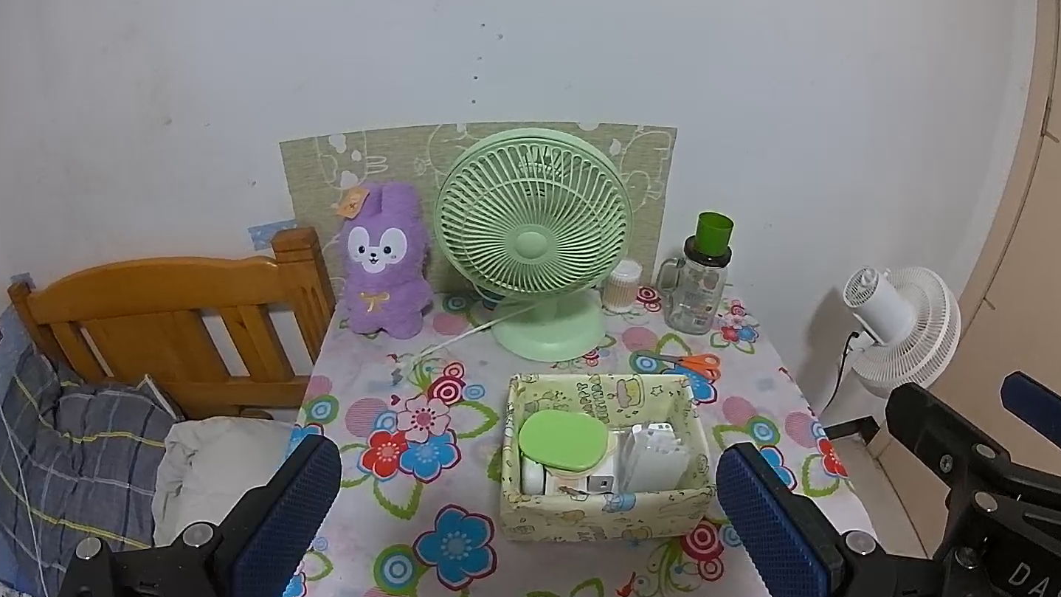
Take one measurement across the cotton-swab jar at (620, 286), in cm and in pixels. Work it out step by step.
Real span ≈ 8.9 cm
Edge pixels: (613, 312), (629, 260)
Span in the image = sqrt((629 - 613)^2 + (312 - 260)^2) = 54 px
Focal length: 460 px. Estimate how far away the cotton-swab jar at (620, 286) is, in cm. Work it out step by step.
Distance from the camera = focal length * real span / span in the image = 460 * 8.9 / 54 = 75.8 cm
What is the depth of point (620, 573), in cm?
39.5
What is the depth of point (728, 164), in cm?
67.0
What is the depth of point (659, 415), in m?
0.509
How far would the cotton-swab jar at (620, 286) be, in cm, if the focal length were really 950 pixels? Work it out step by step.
Distance from the camera = focal length * real span / span in the image = 950 * 8.9 / 54 = 156.6 cm
